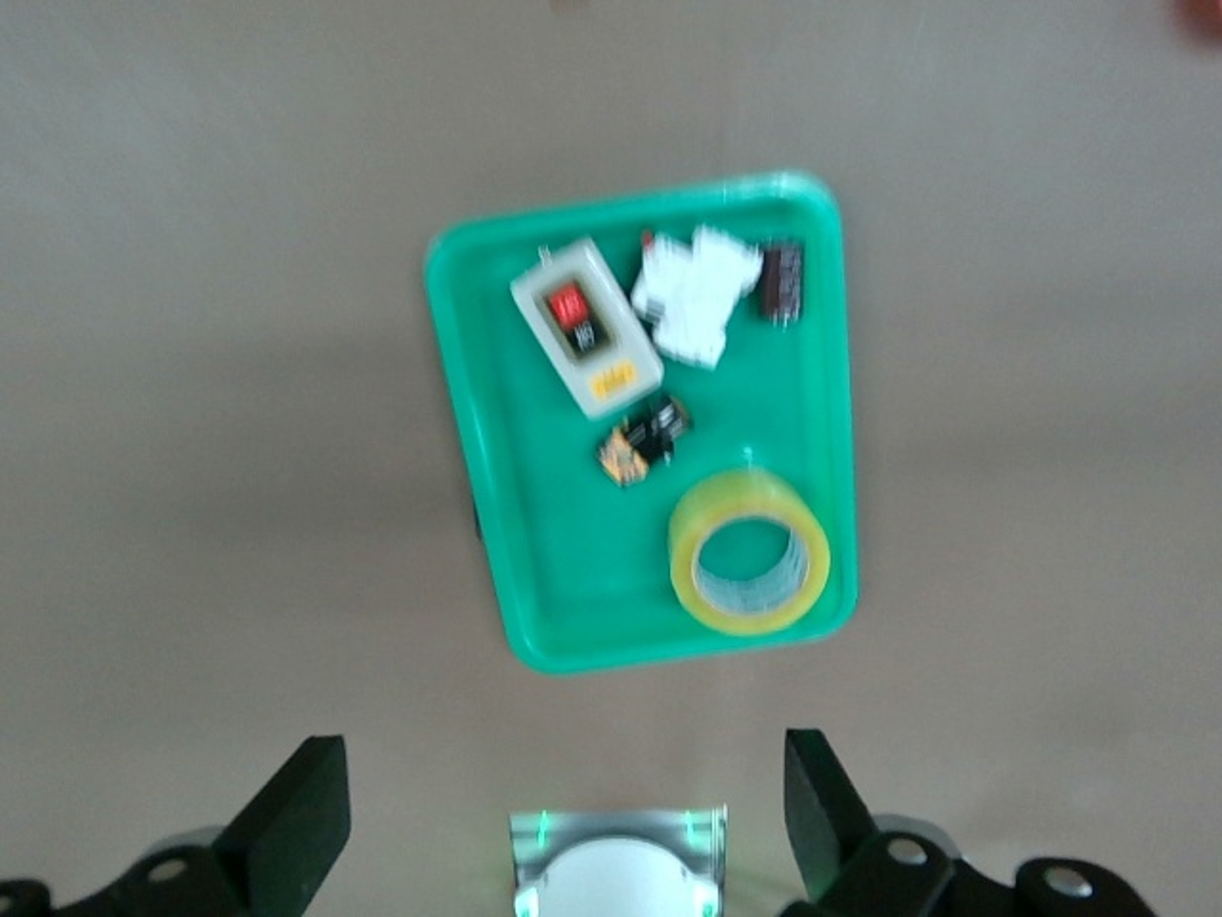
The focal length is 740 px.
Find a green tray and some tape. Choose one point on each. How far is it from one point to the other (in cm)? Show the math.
Green tray: pixel (575, 543), depth ≈ 55.8 cm
Tape: pixel (766, 602), depth ≈ 53.8 cm
Difference in the image plane ≈ 14.6 cm
Depth difference = 55.8 - 53.8 = 2.0 cm
Distance = sqrt(difference in the image plane^2 + depth difference^2) = sqrt(14.6^2 + 2.0^2) = 14.7 cm
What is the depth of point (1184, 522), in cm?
56.0
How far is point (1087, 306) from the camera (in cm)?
50.2
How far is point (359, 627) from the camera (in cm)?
58.3
